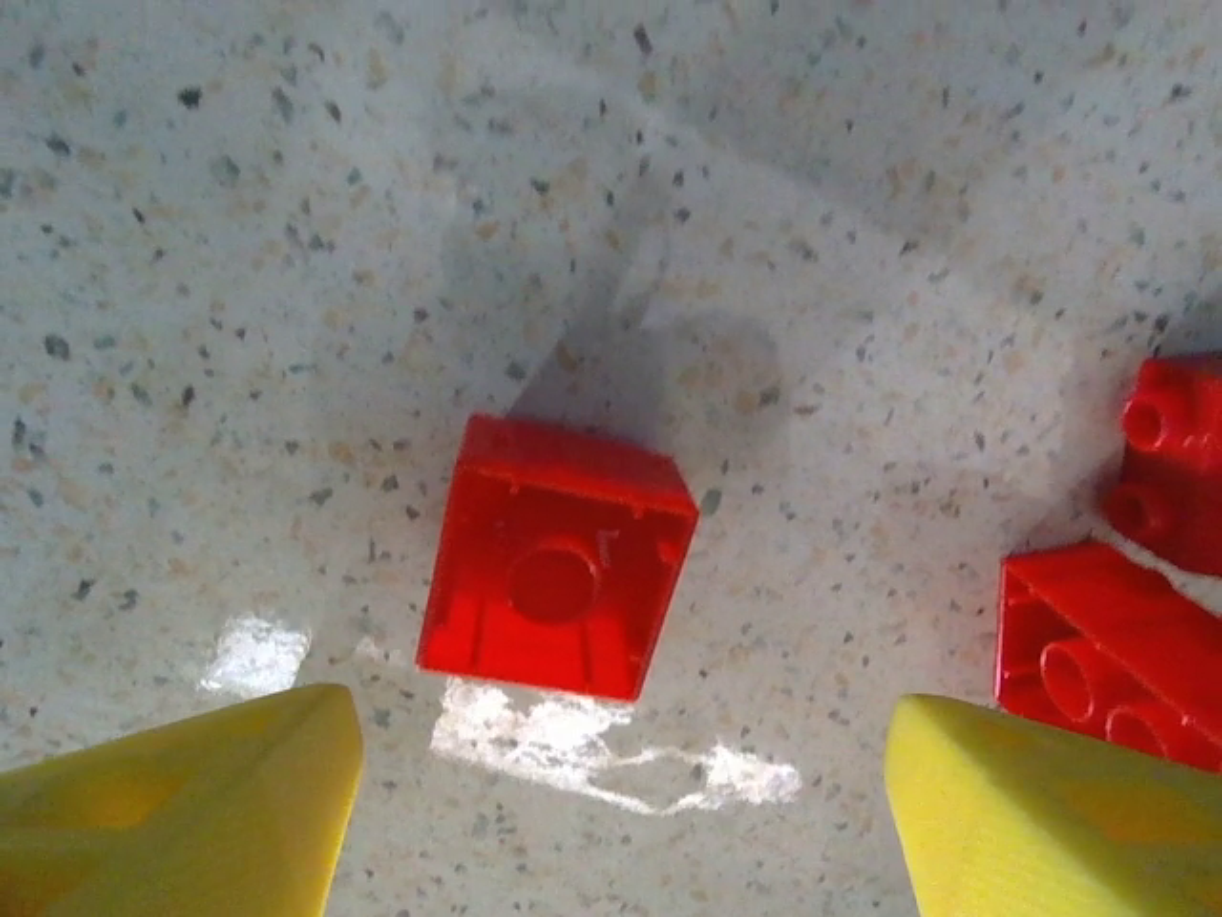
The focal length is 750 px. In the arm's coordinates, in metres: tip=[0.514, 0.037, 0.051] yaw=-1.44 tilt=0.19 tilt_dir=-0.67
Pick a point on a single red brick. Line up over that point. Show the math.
Single red brick: pixel (554, 579)
Where the gripper would land: (610, 675)
Gap right in the picture ~ -0.007 m
Gap up in the picture ~ 0.015 m
Picture right, in the arm's axes = (cos(yaw), sin(yaw)) = (cos(-1.44), sin(-1.44)) = (0.130, -0.991)
Picture up, in the arm's axes = (-sin(yaw), cos(yaw)) = (0.991, 0.130)
Move = gap right * picture right + gap up * picture up = -0.007 * (0.130, -0.991) + 0.015 * (0.991, 0.130) = (0.014, 0.009) m
Target = tip + move = (0.514, 0.037) + (0.014, 0.009) = (0.528, 0.046) m
Distance to move = sqrt(0.014**2 + 0.009**2) = 0.017 m
Lined up before the move (within 0.02 m)? 0.017 < 0.02, so yes
